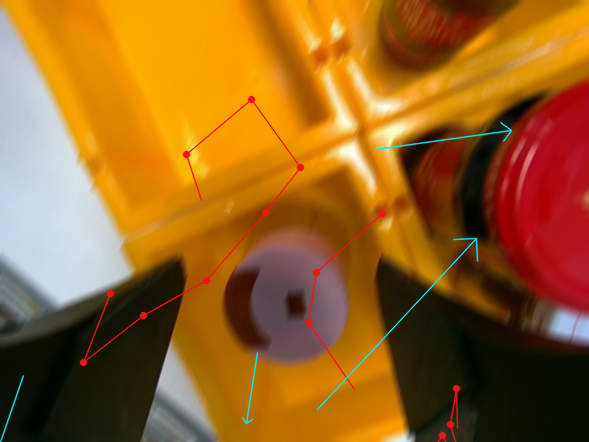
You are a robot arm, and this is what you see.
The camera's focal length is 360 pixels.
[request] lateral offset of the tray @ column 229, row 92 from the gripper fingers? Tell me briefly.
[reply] My estimate is 1.4 inches to the left.
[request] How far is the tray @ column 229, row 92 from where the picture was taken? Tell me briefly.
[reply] Roughly 8.8 inches from the viewpoint.
